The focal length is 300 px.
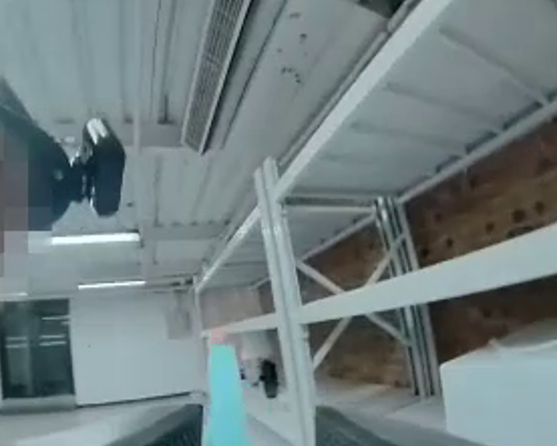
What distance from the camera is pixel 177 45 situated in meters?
1.546

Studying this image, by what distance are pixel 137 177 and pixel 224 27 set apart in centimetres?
184.1

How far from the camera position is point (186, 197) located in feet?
11.016

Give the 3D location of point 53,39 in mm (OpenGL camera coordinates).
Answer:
(-1141, 1008, -1244)

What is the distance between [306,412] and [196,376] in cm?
697.7

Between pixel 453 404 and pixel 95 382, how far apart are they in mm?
7410

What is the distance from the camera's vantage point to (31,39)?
3.894ft

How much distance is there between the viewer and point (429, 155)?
1.010 metres

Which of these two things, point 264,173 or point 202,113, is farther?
point 202,113

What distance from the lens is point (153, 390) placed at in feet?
19.702

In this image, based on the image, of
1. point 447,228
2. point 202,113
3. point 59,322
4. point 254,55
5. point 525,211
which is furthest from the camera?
point 59,322

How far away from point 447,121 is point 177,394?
7.561 metres

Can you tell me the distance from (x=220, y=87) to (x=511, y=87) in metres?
1.264

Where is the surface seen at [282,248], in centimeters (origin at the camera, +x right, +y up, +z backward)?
(1.5, -8.5, -103.2)

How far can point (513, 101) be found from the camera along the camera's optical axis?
752 millimetres

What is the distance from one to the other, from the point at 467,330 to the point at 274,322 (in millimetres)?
748

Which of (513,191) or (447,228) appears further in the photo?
(447,228)

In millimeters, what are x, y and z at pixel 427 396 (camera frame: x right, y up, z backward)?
(629, -695, -1070)

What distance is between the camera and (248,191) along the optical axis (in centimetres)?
348.8

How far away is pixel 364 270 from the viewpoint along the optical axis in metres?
1.631

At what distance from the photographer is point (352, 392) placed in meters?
1.389

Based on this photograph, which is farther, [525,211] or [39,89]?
[39,89]

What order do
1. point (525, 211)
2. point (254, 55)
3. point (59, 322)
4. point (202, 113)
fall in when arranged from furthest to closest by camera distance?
point (59, 322) → point (202, 113) → point (254, 55) → point (525, 211)
